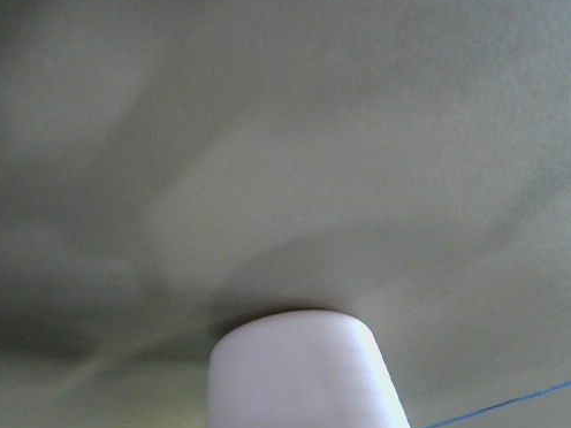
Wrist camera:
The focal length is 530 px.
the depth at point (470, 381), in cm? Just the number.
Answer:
28
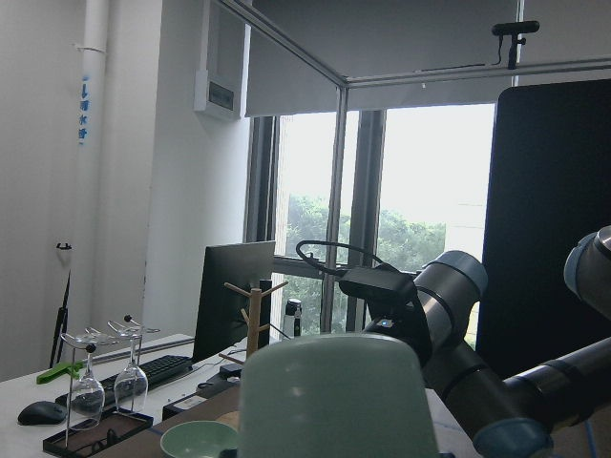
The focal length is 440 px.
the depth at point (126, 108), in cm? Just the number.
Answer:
251
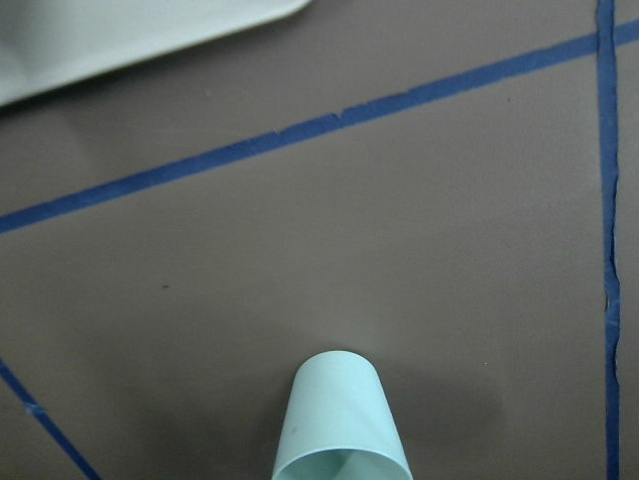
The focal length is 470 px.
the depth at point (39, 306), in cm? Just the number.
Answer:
30
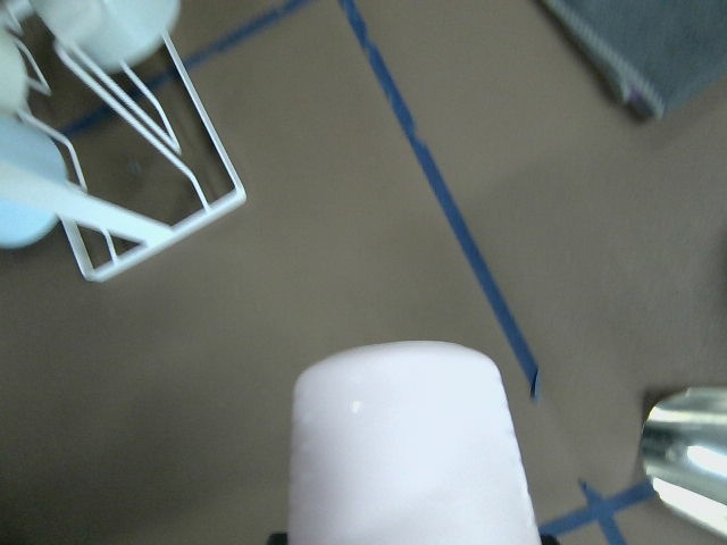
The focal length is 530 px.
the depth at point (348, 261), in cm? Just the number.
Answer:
39
